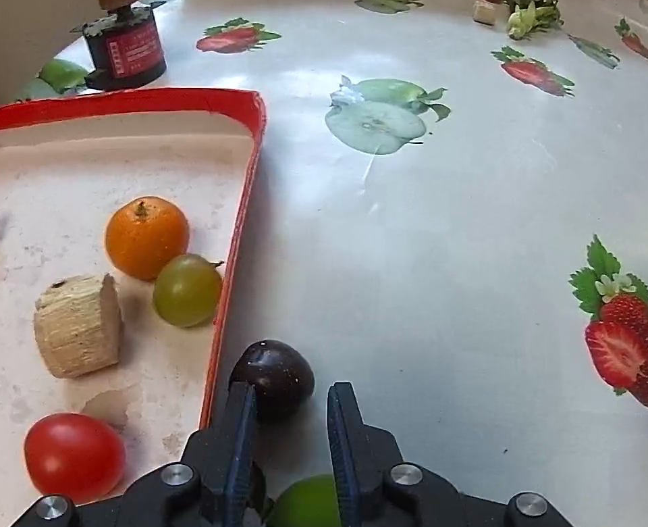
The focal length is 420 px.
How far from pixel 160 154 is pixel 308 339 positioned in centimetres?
13.6

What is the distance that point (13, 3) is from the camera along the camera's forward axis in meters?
1.04

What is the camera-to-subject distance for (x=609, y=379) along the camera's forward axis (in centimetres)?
14.5

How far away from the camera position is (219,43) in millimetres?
322

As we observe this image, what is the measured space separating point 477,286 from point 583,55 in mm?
393

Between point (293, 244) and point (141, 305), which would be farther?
point (293, 244)

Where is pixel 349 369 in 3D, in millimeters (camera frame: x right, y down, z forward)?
(9, 38, 148)

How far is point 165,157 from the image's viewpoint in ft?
0.69

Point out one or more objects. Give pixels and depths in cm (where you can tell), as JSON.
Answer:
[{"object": "red tray", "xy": [236, 222]}, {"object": "dark plum", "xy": [276, 369], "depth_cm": 12.8}, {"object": "green fruit", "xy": [187, 290], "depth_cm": 14.2}, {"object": "red label", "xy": [125, 48], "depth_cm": 25.0}]

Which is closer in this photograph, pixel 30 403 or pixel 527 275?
pixel 30 403

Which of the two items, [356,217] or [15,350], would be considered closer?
[15,350]

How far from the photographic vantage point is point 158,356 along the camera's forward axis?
0.14 metres

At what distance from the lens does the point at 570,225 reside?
7.75 inches

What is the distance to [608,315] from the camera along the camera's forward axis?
0.538 feet

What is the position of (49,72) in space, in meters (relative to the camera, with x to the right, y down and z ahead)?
(-0.221, -0.163, 0.263)

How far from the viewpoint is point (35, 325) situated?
11.8cm

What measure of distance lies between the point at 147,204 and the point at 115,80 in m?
0.18

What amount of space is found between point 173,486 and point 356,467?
37 mm
